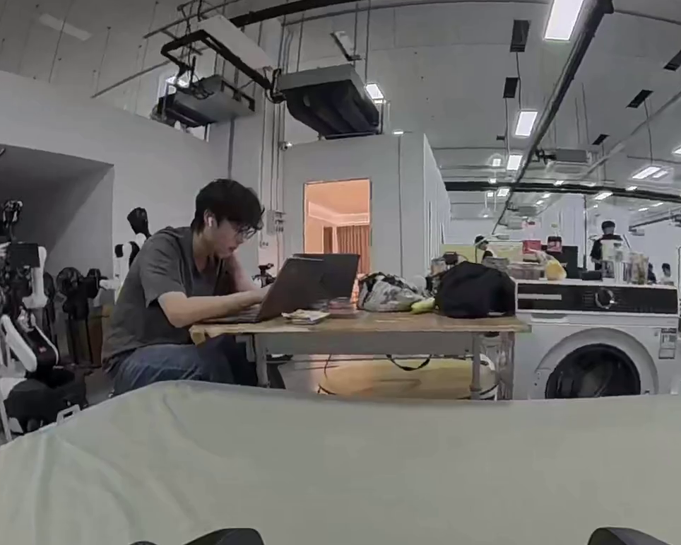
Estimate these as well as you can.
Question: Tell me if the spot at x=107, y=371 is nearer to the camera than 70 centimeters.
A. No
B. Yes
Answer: A

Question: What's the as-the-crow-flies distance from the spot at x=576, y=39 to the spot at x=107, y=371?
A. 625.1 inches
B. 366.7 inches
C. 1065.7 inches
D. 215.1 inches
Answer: D

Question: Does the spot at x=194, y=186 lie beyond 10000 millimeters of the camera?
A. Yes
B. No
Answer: B

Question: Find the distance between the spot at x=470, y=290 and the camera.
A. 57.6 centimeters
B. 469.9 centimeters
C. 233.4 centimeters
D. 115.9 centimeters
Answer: D

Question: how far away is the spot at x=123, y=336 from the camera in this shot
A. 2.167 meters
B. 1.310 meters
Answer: B

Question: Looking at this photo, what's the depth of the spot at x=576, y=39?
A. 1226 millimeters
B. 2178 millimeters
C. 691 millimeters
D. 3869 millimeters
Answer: D

